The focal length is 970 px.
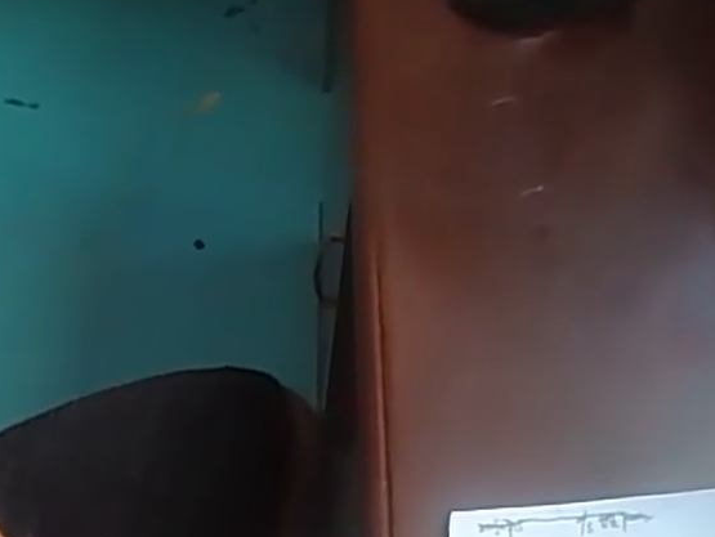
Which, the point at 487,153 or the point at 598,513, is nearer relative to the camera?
the point at 598,513

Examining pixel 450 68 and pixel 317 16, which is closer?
pixel 450 68

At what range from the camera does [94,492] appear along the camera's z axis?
0.485m

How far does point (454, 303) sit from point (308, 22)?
1034 mm

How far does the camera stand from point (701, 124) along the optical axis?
1.670ft

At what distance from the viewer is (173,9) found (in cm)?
152.2

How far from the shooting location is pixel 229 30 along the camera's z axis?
149.1cm

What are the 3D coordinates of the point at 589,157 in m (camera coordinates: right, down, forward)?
(0.120, -0.057, 0.499)

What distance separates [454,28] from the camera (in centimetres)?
56.5

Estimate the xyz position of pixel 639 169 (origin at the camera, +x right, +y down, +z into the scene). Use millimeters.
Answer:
(144, -51, 489)

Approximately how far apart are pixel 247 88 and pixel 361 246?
3.625 feet

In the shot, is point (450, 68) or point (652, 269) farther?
point (450, 68)

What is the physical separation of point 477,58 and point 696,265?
17.2cm

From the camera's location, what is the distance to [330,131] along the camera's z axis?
1.454 metres

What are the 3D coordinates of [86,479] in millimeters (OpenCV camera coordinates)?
(-135, 105, 492)

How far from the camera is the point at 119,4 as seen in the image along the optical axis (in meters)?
1.538

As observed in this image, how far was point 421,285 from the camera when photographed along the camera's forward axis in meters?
0.444

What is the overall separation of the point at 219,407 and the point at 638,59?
0.314m

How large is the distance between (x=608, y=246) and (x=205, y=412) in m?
0.236

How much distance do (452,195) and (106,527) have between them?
0.760 ft

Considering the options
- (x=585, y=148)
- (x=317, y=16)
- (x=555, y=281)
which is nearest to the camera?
(x=555, y=281)

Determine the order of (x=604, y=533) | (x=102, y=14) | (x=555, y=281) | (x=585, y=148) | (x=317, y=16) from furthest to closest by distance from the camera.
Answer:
1. (x=102, y=14)
2. (x=317, y=16)
3. (x=585, y=148)
4. (x=555, y=281)
5. (x=604, y=533)

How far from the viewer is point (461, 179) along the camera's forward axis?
18.92 inches
